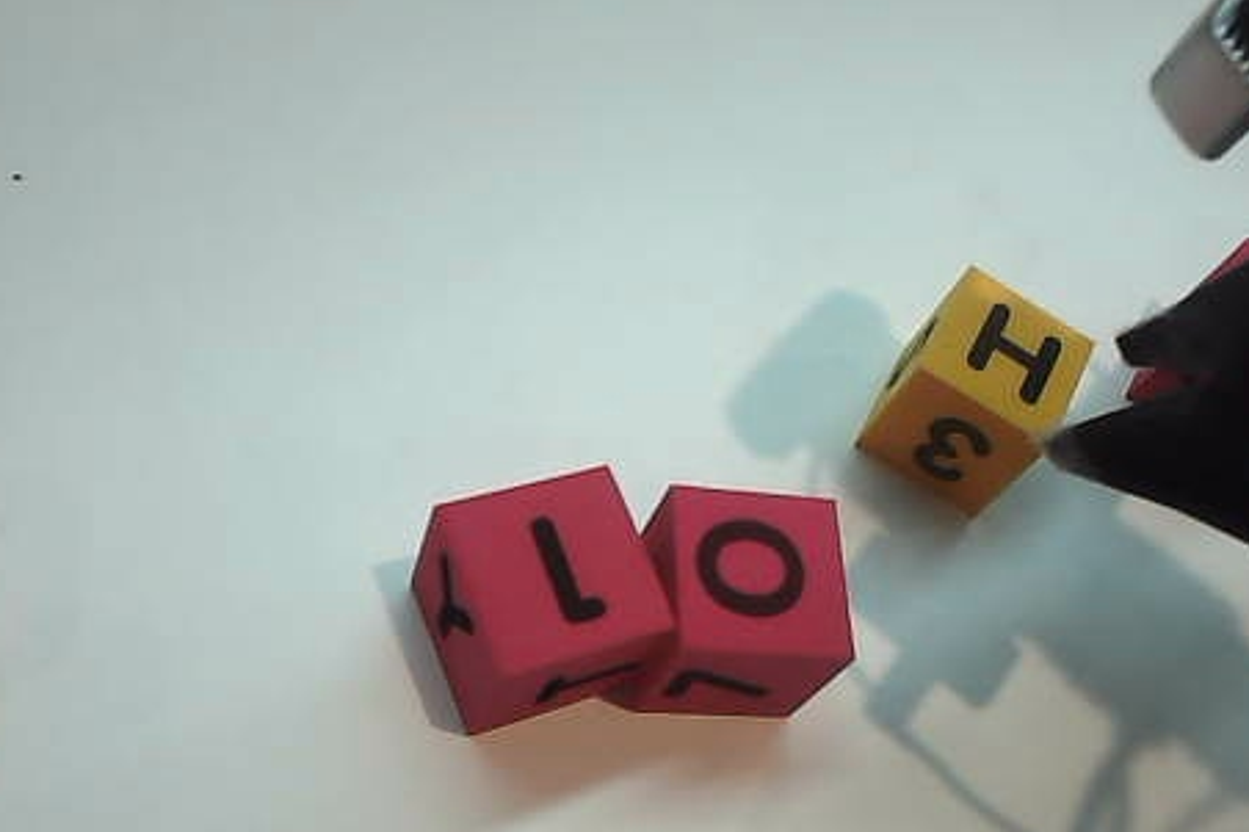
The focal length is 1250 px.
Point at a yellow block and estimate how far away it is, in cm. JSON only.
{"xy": [974, 385], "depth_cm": 39.6}
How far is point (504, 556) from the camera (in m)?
0.32
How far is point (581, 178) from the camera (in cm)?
44.5
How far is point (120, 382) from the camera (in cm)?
36.3
